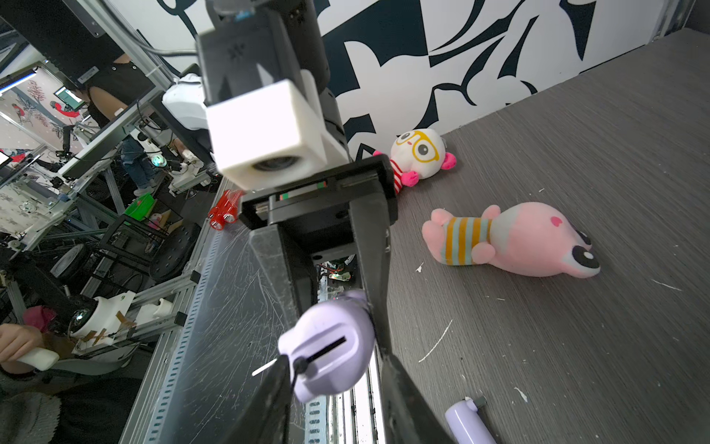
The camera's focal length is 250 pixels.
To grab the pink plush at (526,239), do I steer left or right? right
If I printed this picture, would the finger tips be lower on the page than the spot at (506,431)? no
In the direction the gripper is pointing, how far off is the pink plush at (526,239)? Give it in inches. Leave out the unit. 8.5
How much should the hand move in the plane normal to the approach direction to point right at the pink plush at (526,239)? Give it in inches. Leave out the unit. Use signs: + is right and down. 9.2, 2.8
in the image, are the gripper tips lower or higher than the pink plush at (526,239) lower
